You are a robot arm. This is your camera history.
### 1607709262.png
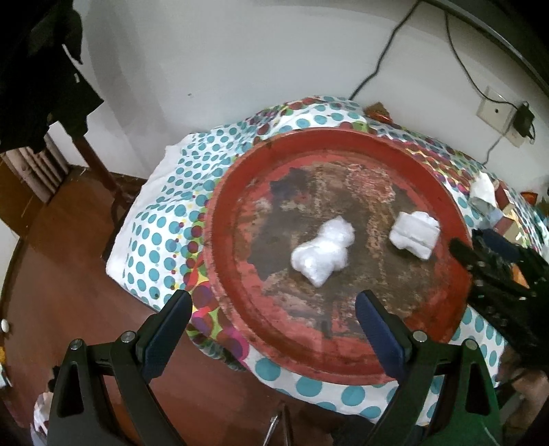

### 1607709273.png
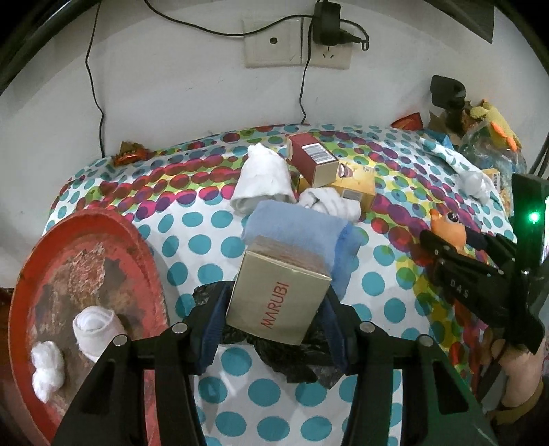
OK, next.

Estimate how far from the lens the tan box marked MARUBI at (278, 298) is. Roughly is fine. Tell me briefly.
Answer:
About 4in from the camera.
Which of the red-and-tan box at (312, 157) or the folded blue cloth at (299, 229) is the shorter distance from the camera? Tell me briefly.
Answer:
That's the folded blue cloth.
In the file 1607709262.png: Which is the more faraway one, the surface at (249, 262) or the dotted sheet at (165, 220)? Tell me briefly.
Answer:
the dotted sheet at (165, 220)
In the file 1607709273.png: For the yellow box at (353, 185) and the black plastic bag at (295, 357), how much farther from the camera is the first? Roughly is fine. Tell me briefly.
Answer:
Around 4in, I think.
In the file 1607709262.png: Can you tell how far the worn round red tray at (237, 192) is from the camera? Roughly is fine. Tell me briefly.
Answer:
Approximately 10in.
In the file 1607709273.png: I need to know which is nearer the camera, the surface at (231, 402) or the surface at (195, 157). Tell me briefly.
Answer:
That's the surface at (231, 402).
